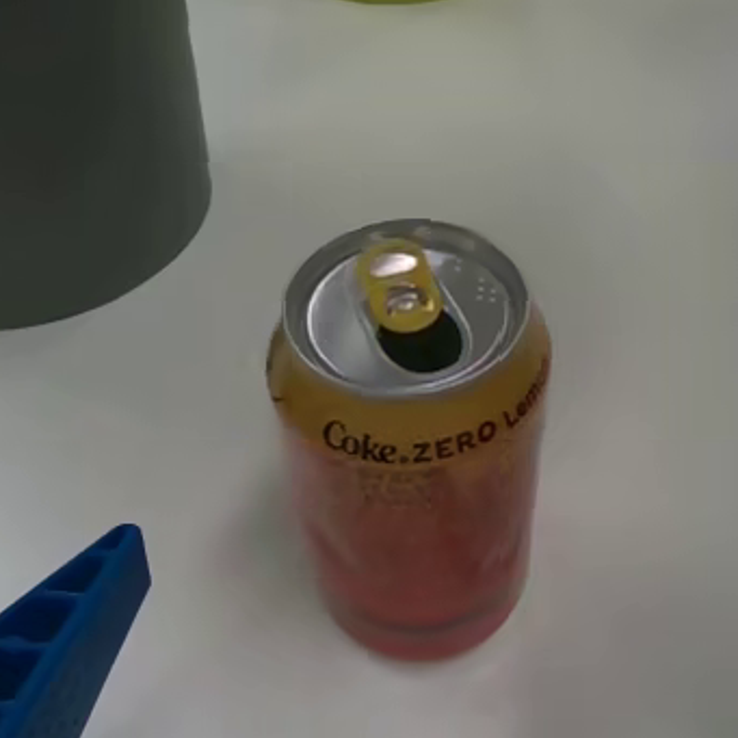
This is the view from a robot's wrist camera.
- Am I right that the can is wider than 10 cm? Answer in JSON.
- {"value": false}
- From where this photo was taken, how far away is the can, in centimetres? Answer in JSON.
- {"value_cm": 17.3}
